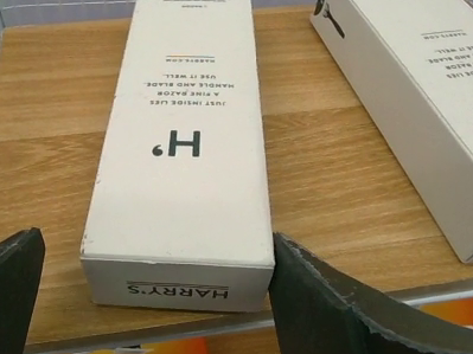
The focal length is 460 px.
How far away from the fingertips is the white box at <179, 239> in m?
0.020 m
